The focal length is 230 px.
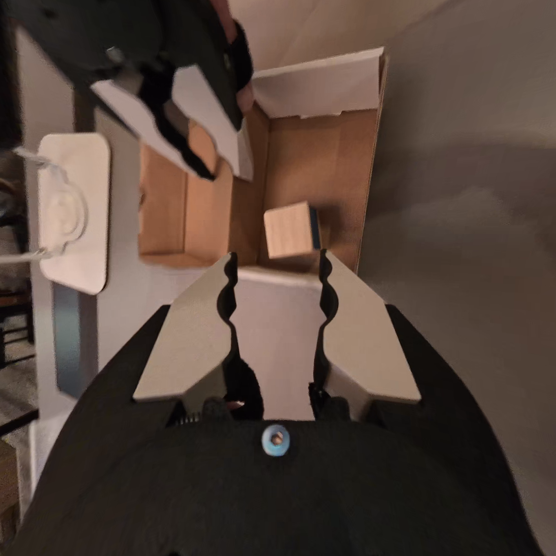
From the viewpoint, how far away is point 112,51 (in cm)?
10.9

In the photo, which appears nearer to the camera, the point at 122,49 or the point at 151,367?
the point at 151,367

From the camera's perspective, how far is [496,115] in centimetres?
16.7

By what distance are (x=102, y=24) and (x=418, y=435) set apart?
185mm

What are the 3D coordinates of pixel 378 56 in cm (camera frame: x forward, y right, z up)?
(14.1, 6.0, 13.4)

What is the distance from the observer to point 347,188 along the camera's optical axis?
0.206 metres

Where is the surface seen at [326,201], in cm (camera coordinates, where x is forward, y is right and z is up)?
(21.4, 4.5, 7.1)

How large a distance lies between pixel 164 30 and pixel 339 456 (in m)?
0.163

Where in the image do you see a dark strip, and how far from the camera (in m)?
(66, 331), 0.397 m

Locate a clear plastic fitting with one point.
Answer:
[75,210]

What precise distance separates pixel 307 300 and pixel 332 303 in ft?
0.449

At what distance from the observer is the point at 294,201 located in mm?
226

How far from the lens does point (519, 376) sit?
0.176 metres

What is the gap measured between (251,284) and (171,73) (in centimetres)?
17.9

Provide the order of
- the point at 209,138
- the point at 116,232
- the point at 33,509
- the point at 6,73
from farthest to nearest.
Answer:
the point at 116,232, the point at 209,138, the point at 6,73, the point at 33,509

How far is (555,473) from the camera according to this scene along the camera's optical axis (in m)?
0.173

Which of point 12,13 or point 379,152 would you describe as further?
point 379,152

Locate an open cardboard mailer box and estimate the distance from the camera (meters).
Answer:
(301, 156), 0.218 meters

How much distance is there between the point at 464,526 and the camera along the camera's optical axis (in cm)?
3.9

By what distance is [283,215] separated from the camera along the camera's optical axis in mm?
190
